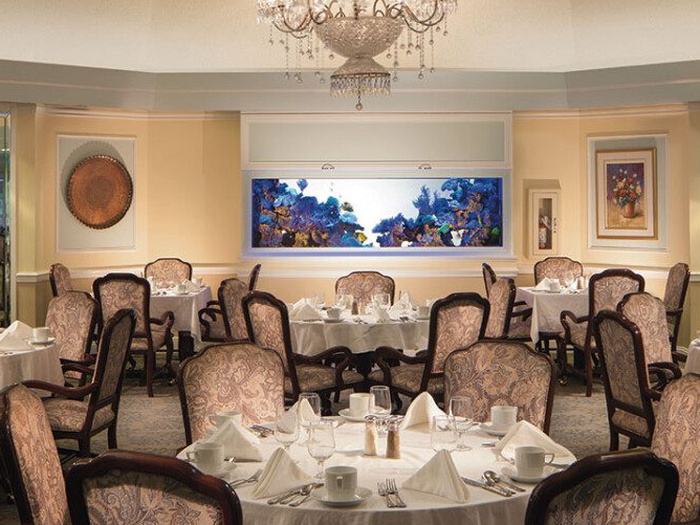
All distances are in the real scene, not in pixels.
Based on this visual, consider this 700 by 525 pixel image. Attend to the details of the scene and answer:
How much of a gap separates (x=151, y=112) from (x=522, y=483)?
8.88m

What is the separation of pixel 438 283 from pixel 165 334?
3581 mm

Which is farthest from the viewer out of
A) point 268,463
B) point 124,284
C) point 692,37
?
point 692,37

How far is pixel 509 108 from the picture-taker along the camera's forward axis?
11.2 m

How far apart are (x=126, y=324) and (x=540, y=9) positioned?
22.9 ft

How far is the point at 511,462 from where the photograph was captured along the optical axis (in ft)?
11.5

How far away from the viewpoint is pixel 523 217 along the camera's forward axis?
11.6 metres

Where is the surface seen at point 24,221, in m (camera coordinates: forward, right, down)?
(10.30, -3.28, -0.41)

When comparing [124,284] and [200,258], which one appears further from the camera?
[200,258]

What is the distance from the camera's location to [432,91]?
11180mm

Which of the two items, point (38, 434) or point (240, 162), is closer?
point (38, 434)

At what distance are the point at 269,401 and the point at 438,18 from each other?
10.8 feet

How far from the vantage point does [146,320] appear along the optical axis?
8633 millimetres

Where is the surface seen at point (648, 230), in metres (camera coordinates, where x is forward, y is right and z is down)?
(10.82, 3.17, -0.35)

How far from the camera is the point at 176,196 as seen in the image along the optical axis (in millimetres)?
11439

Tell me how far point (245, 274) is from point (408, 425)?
743cm

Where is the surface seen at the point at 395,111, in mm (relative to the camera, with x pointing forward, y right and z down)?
(11267, 504, -1667)

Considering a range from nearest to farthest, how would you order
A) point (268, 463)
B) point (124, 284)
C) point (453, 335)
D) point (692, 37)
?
point (268, 463) < point (453, 335) < point (124, 284) < point (692, 37)

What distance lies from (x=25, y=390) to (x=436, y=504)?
4.68ft

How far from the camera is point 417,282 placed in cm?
1136

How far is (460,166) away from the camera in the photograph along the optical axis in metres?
11.3

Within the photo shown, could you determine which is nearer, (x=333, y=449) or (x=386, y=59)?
(x=333, y=449)

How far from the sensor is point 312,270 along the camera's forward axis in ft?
37.2
